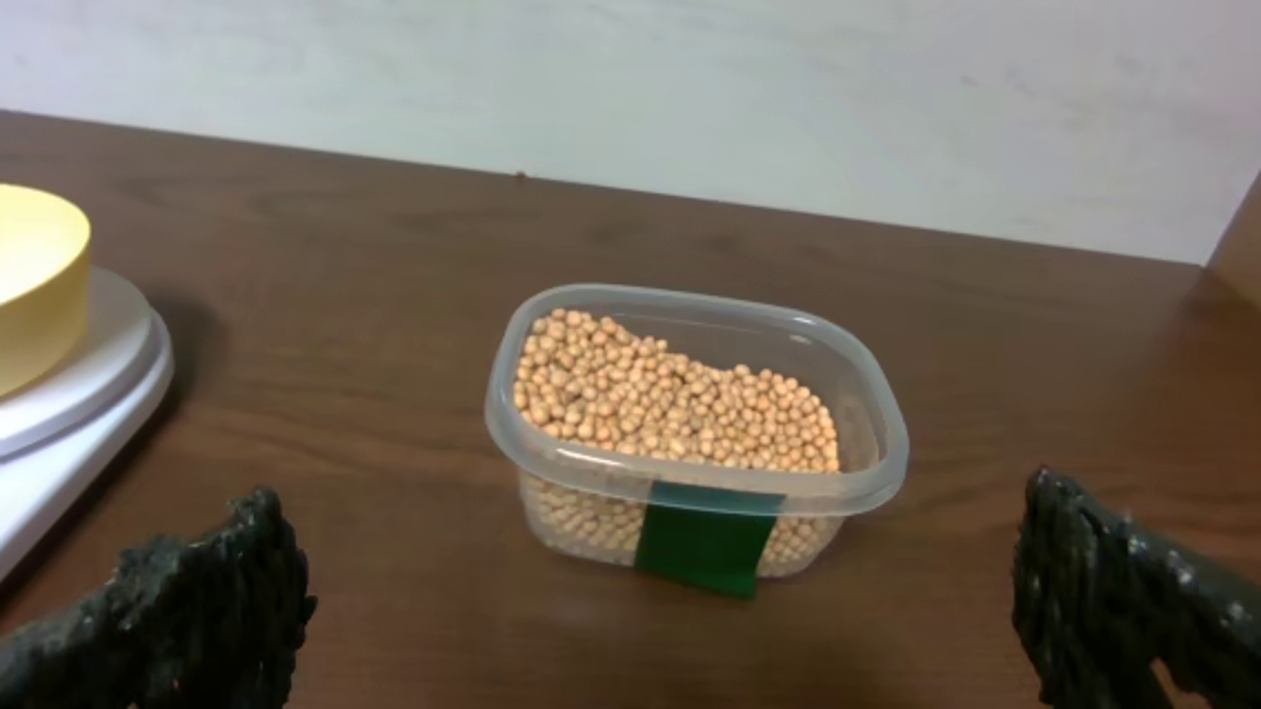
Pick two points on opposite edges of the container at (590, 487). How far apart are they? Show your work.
True span ~ 15.0 cm
Opposite edges: (485, 409), (905, 456)
Span in the image = sqrt((905 - 485)**2 + (456 - 409)**2) = 423 px
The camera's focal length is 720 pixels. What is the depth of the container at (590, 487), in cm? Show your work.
Depth = focal length * true span / span in the image = 720 * 15.0 / 423 = 25.5 cm
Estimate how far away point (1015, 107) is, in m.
0.585
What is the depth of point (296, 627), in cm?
9.6
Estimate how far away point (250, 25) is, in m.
0.539
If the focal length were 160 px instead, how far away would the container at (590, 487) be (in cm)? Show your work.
Depth = focal length * true span / span in the image = 160 * 15.0 / 423 = 5.7 cm
